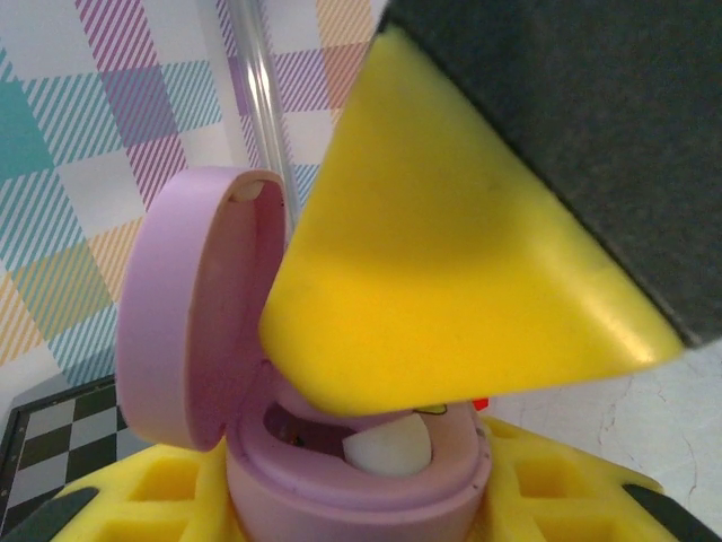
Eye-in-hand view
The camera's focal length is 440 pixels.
Is the surface at 276,238 nearer the camera than the pale earbud seen at 386,446, or is it the reverse? The pale earbud seen at 386,446
Can you tell how much farther the camera is from the surface at 100,340 than from the open purple case seen at 182,328? 0.510m
Need depth of the surface at 531,169 from the camera. 0.032m
How far does the surface at 190,392 lie from the point of view of this shot? 0.049m
Is it the surface at 89,457 or the surface at 229,77 that's farther from the camera? The surface at 229,77
So how far away from us is the surface at 678,279 in this picture? 0.032m
